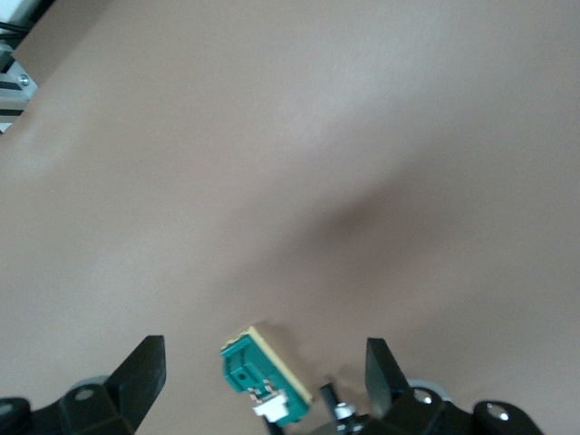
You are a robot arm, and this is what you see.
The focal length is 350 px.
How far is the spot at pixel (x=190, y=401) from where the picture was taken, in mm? roughly 467 mm
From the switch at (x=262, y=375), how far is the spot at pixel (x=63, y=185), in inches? roughly 12.6 in
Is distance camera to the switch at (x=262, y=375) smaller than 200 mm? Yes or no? no
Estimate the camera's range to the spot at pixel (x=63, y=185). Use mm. roughly 413 mm
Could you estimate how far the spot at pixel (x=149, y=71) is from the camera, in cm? roughly 36.3 cm
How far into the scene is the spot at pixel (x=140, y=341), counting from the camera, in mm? roughly 454 mm
